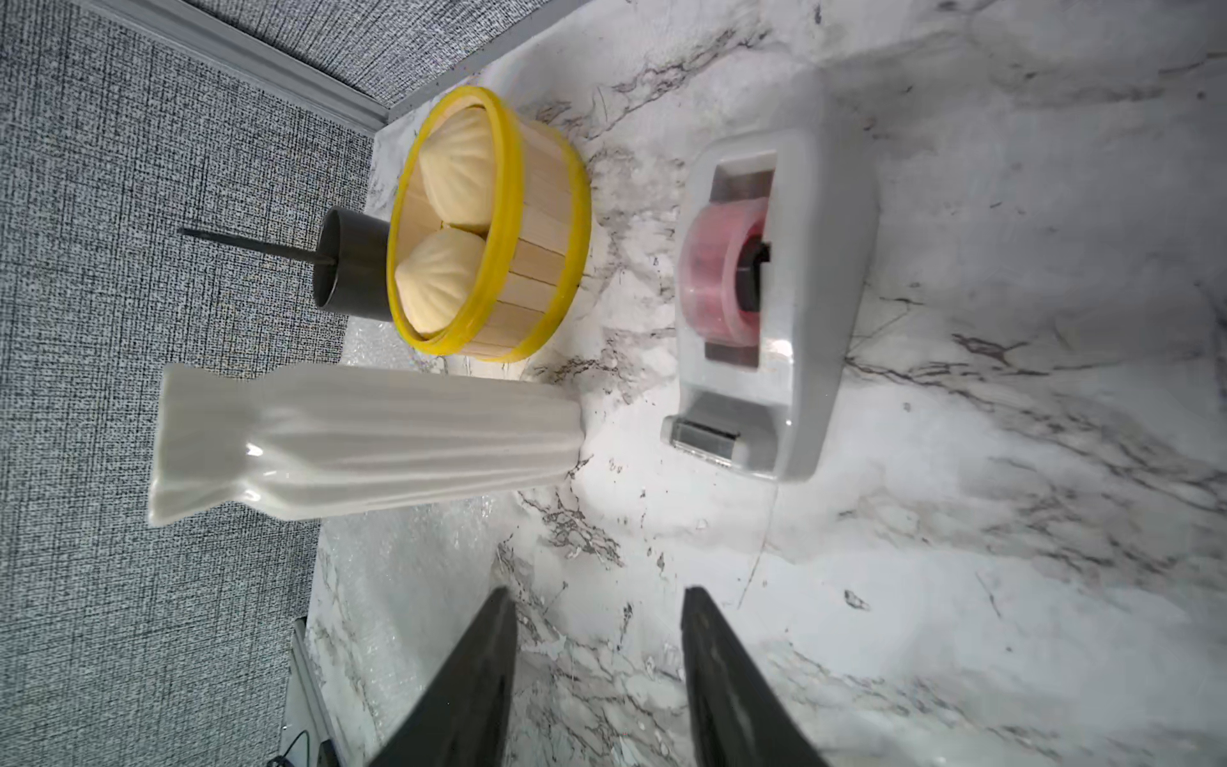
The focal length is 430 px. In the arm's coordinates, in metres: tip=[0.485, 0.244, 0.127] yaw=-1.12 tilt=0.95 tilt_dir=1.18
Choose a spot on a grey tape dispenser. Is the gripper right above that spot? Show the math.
Grey tape dispenser: pixel (770, 298)
Spot straight below the gripper: (788, 548)
Gap right in the image ≈ 0.018 m, after correcting for the viewing angle (in raw pixels, the point is left of the landing spot)
Gap up in the image ≈ 0.083 m
Image right, in the arm's axes = (cos(yaw), sin(yaw)) = (cos(-1.12), sin(-1.12)) = (0.436, -0.900)
Image up, in the arm's axes = (-sin(yaw), cos(yaw)) = (0.900, 0.436)
Move = gap right × image right + gap up × image up = 0.018 × (0.436, -0.900) + 0.083 × (0.900, 0.436) = (0.083, 0.020) m
Goal = tip + move = (0.485, 0.244) + (0.083, 0.020) = (0.568, 0.264) m
Length of the move = √(0.083² + 0.020²) = 0.085 m
Lined up (within 0.02 m)? 0.085 ≥ 0.02, so no
